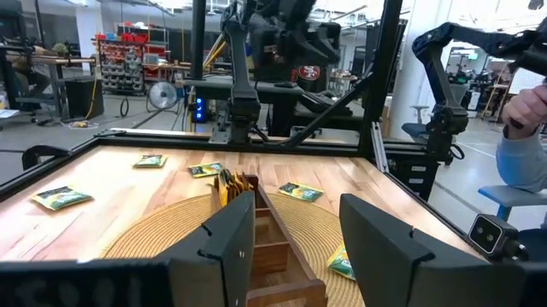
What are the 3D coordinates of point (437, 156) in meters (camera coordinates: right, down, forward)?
(0.468, 0.002, 0.799)

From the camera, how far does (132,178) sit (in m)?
0.52

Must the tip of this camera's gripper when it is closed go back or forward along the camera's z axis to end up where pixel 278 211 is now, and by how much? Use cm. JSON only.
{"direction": "forward", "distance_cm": 35.6}

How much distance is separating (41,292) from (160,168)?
0.58m

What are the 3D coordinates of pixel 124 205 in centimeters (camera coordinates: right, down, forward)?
(-24.2, 8.0, 43.8)

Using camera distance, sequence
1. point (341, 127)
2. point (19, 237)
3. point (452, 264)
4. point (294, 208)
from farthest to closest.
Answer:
point (341, 127) > point (294, 208) > point (19, 237) > point (452, 264)

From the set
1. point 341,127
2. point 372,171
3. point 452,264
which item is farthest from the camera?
point 341,127

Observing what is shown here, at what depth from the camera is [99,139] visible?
2.202 ft

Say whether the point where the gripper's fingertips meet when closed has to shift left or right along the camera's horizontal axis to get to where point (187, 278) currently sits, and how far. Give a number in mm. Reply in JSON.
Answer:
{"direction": "left", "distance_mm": 23}

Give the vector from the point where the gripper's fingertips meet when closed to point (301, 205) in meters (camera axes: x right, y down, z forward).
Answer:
(0.034, 0.068, 0.374)

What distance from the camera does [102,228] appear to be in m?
0.38

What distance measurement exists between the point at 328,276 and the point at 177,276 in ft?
1.09

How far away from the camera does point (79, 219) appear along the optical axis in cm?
39.4

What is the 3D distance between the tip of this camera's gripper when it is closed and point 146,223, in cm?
36.4

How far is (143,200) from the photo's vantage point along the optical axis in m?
0.46

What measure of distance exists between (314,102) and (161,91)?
122.65 inches

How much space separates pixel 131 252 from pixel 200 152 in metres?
0.36

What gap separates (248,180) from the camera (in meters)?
0.41

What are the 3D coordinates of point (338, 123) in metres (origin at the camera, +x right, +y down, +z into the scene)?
(0.194, -0.101, 0.855)

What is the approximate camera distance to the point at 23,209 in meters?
0.40

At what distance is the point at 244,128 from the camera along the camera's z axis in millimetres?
741

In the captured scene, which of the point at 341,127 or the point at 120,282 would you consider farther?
the point at 341,127

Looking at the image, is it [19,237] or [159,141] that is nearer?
[19,237]

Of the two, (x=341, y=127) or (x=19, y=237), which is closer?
(x=19, y=237)

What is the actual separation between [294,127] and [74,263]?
998 mm

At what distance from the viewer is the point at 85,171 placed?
52.8 cm
